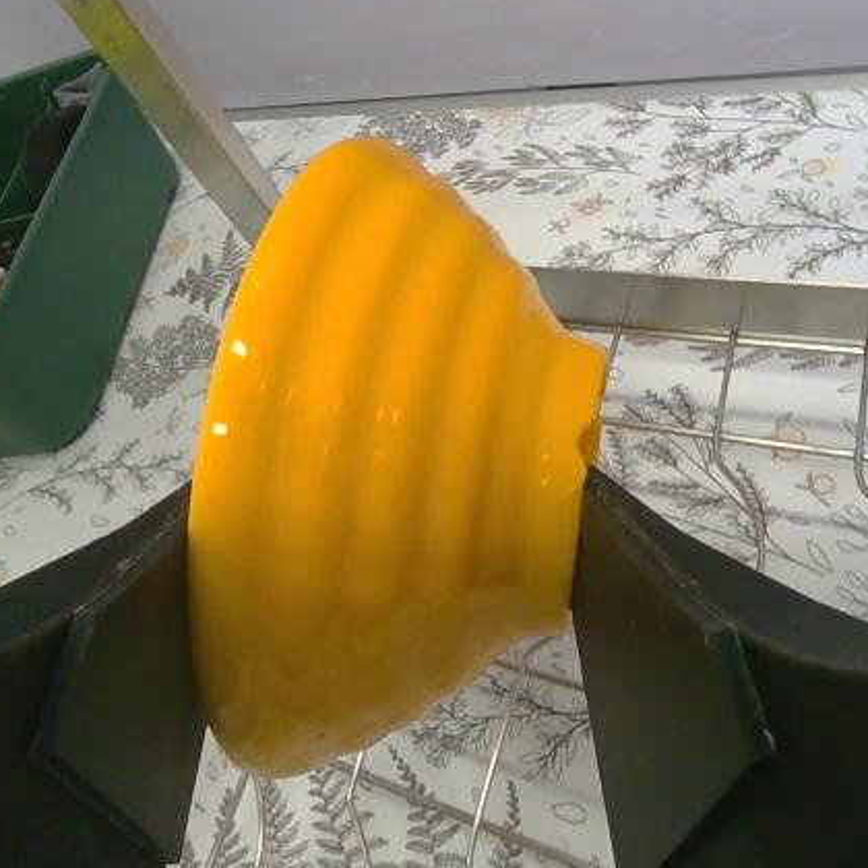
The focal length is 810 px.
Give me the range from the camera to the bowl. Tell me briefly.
Maybe 11.3 cm.
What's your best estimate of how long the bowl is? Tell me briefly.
Roughly 9.7 cm.
